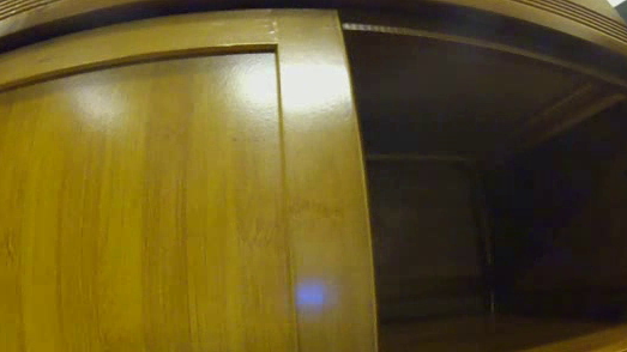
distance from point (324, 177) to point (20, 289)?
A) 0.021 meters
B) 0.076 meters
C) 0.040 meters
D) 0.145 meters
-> D)
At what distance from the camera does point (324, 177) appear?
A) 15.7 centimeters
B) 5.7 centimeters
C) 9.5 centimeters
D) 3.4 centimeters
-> A)
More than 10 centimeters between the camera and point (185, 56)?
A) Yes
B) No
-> A)
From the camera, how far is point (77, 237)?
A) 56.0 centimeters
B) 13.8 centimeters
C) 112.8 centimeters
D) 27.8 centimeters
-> B)
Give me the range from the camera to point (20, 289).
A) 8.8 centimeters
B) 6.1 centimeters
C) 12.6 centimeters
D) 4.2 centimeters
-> C)
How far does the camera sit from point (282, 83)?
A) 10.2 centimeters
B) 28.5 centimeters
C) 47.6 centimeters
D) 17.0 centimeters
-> D)
